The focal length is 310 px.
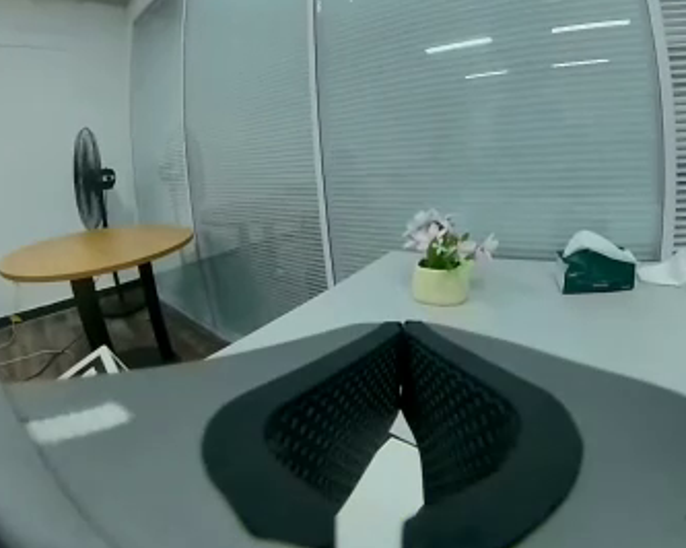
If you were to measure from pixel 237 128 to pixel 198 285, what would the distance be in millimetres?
1167

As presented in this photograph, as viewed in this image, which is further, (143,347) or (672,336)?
(143,347)

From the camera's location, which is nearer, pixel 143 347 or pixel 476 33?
pixel 476 33

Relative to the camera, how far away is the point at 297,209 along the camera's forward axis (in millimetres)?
1267

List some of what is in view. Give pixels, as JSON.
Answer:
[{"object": "fan", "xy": [85, 180]}]

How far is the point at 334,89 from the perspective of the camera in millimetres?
956

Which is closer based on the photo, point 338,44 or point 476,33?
point 476,33

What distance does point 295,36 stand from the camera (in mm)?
981

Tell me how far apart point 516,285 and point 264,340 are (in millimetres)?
541

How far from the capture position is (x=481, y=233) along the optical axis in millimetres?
836

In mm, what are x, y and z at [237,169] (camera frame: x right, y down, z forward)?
(-523, -475, 1447)

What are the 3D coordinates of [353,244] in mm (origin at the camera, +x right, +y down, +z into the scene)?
(36, -106, 1140)

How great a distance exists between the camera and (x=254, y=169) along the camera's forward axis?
53.77 inches

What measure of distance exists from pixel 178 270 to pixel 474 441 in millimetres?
2536

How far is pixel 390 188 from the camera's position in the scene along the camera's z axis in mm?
965

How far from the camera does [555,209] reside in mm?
684

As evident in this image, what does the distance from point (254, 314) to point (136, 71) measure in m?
2.17

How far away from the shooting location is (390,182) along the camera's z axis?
3.139 ft
